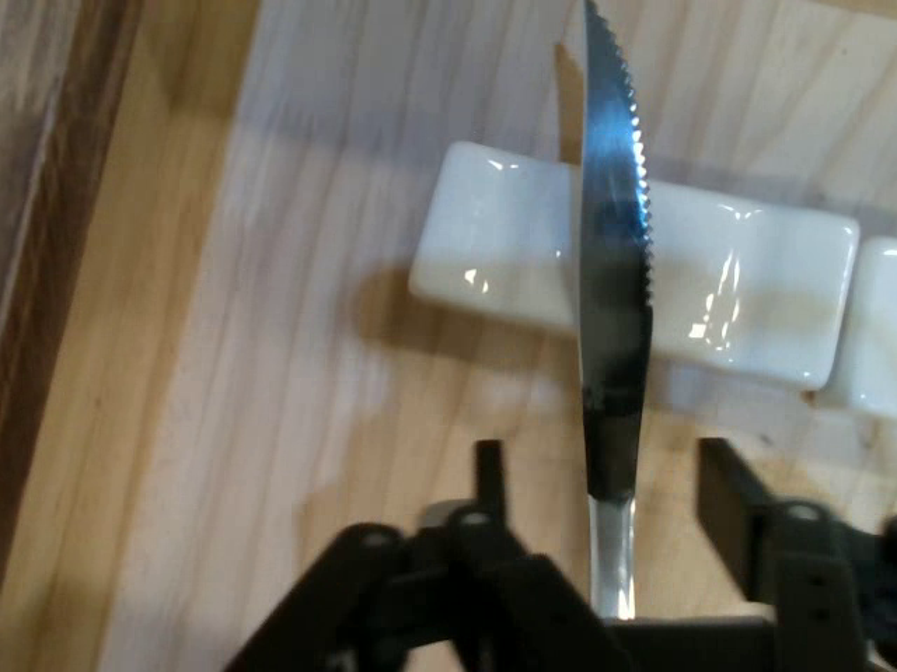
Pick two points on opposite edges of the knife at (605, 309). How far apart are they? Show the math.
Physical size ≈ 1.7 cm
Edge pixels: (579, 309), (651, 309)
Size in pixels = 651 - 579 = 72 px
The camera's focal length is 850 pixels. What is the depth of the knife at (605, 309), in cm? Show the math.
Depth = focal length · physical size / size in pixels = 850 · 1.7 / 72 = 20.1 cm
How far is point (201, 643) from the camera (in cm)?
25.1
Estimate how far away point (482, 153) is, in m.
0.22
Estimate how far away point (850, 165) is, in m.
0.22
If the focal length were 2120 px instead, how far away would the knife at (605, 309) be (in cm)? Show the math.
Depth = focal length · physical size / size in pixels = 2120 · 1.7 / 72 = 50.1 cm
